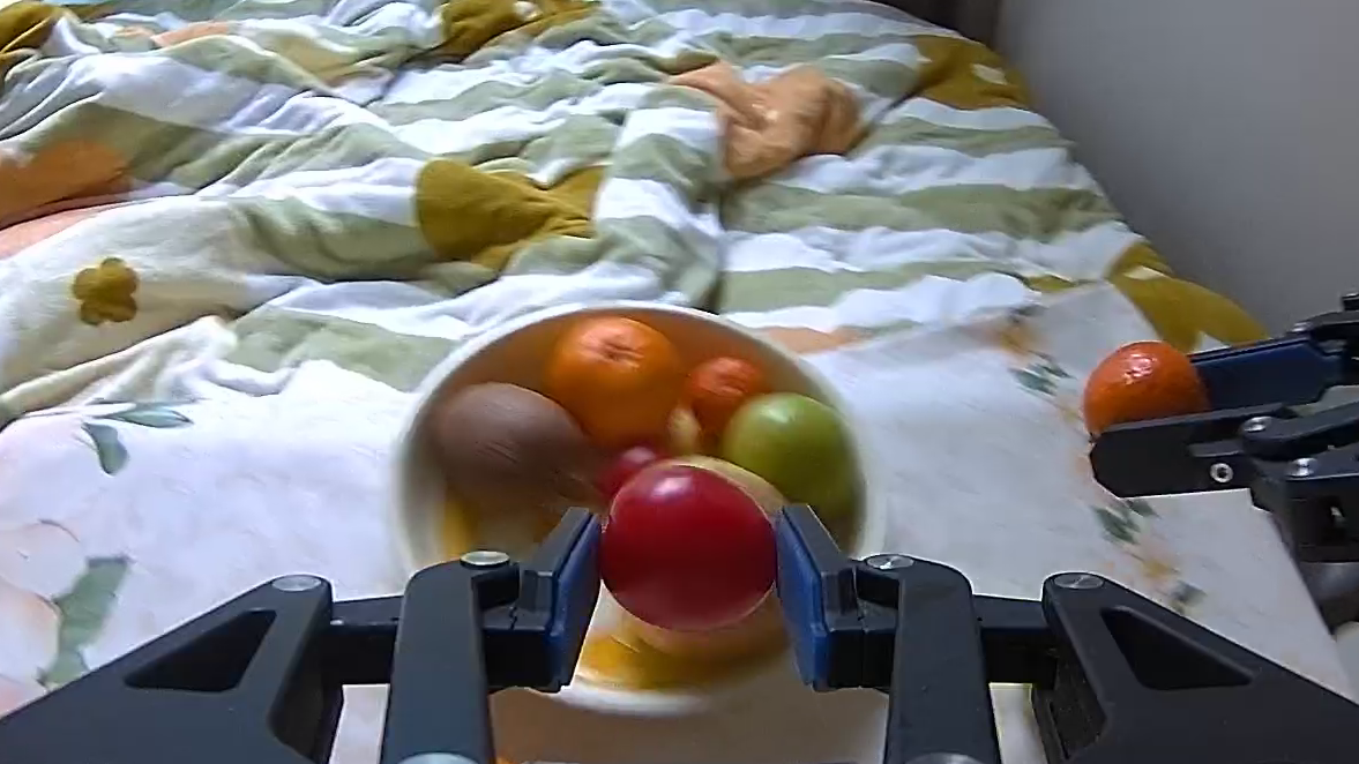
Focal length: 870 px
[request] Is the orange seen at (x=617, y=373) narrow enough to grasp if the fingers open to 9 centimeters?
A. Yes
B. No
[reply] A
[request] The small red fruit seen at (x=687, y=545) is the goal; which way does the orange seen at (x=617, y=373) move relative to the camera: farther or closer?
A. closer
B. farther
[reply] A
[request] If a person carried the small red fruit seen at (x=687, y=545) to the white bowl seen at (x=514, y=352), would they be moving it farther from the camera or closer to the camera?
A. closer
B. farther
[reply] B
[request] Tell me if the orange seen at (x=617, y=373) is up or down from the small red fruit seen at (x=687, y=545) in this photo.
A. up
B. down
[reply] A
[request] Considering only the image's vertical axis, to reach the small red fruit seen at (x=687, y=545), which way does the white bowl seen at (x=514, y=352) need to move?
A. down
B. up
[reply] A
